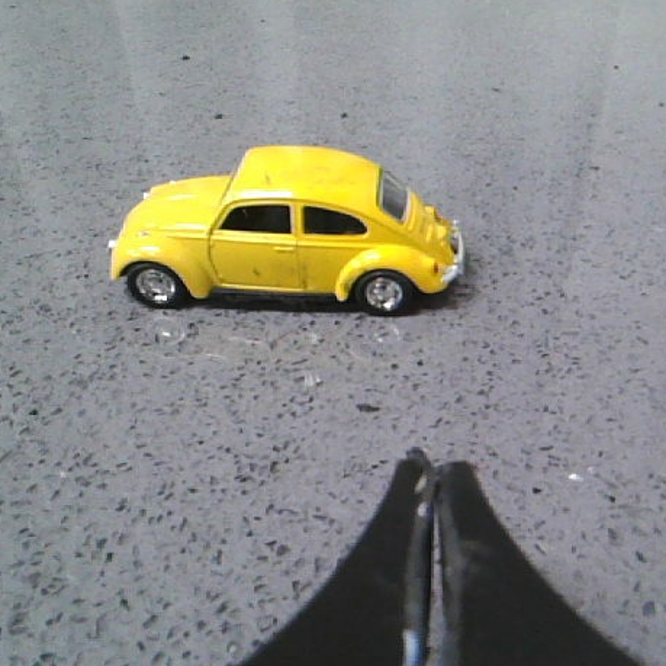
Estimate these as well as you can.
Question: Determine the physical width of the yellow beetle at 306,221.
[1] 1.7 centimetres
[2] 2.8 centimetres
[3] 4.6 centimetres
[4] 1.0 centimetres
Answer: 3

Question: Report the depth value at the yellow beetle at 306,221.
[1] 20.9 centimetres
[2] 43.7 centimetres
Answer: 1

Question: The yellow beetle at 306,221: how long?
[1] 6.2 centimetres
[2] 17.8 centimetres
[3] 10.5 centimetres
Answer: 3

